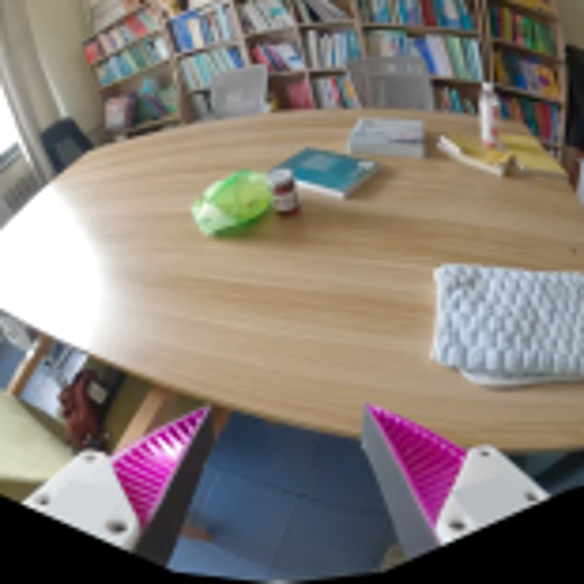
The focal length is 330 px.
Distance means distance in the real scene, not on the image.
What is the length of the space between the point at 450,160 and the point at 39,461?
1215 mm

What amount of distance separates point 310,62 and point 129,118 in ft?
5.423

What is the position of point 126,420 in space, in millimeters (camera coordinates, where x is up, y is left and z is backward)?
(-314, 399, -685)

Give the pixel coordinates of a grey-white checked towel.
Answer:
(529,322)

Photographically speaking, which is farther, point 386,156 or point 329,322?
point 386,156

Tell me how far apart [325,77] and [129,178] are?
1.554 m

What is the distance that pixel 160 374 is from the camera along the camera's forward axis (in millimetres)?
457

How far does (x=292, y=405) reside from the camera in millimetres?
396

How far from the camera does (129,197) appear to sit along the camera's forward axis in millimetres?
955

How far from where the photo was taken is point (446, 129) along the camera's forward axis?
0.910m

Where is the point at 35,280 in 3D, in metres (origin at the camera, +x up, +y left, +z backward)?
(0.029, 0.738, -0.738)

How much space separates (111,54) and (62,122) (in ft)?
2.542

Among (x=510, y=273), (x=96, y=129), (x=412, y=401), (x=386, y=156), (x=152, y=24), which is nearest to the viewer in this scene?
(x=412, y=401)

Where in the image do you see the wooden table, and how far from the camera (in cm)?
(273,280), 55.9 cm

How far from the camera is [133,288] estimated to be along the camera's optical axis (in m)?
0.618

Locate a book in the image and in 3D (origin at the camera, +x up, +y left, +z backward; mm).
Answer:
[329, 171], at (292, -93, -760)

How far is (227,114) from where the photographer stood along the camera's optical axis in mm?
2119

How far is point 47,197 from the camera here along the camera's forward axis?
4.282 ft

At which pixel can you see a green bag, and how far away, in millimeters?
(235, 205), 660 millimeters

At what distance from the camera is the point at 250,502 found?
854mm

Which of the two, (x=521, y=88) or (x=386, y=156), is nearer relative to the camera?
(x=386, y=156)
